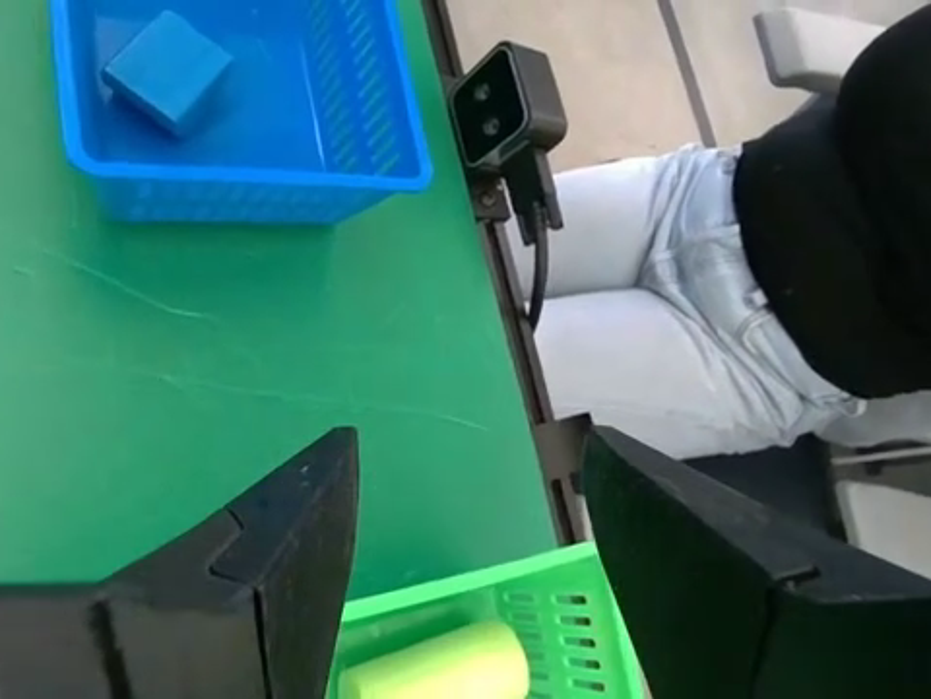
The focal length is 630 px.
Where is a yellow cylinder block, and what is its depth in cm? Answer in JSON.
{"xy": [433, 665], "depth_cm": 20.2}
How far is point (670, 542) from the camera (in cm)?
7.7
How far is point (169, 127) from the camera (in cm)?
22.2
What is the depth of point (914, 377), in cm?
59.8
